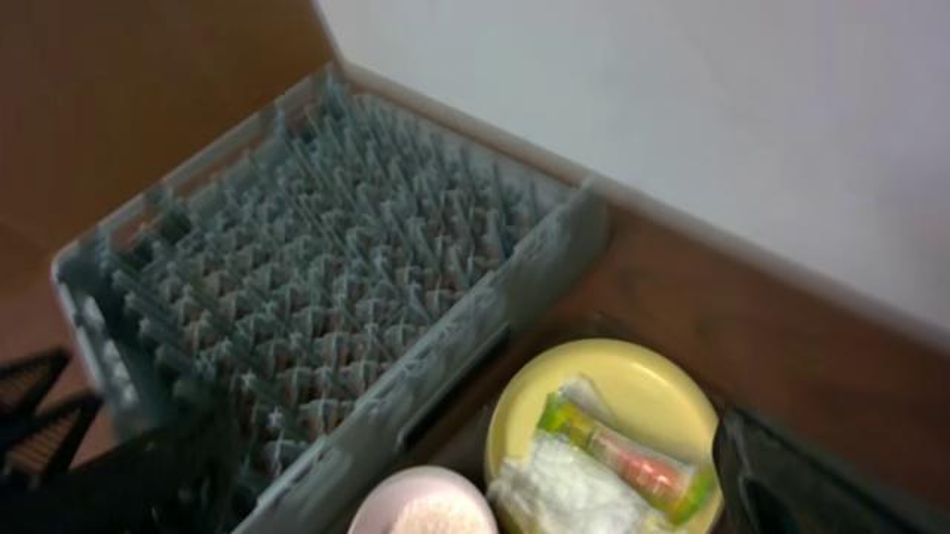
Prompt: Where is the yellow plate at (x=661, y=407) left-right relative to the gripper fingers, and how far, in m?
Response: Right: 0.161 m.

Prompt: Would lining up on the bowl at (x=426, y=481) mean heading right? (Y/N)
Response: N.

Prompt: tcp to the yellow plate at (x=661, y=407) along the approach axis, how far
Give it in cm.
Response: 25.2 cm.

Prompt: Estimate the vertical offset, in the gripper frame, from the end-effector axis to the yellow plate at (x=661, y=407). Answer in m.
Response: Down: 0.210 m.

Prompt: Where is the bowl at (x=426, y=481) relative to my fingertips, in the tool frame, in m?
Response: Left: 0.037 m; down: 0.247 m; forward: 0.206 m.

